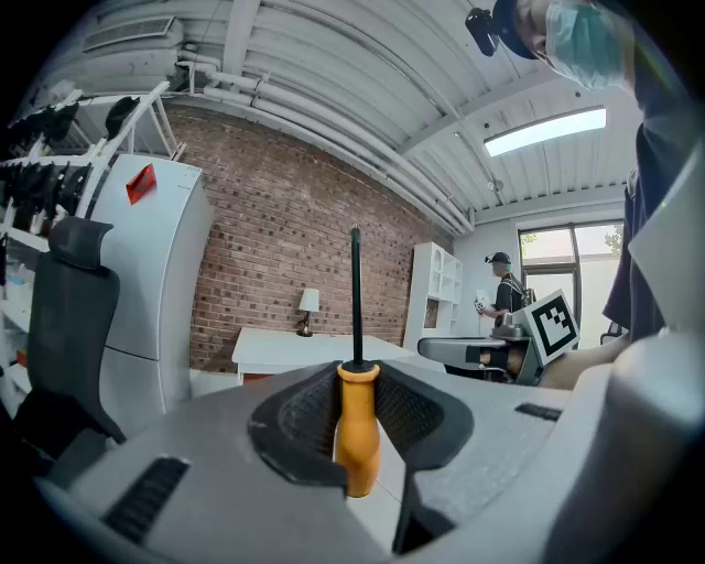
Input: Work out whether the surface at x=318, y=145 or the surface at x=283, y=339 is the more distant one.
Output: The surface at x=318, y=145
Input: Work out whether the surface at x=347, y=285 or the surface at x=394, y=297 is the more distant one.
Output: The surface at x=394, y=297
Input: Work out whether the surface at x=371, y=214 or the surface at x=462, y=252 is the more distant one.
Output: The surface at x=462, y=252
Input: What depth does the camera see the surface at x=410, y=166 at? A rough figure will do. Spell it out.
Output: One hundred fifty-nine centimetres
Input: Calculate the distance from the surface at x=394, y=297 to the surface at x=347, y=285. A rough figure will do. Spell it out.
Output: Seventy centimetres
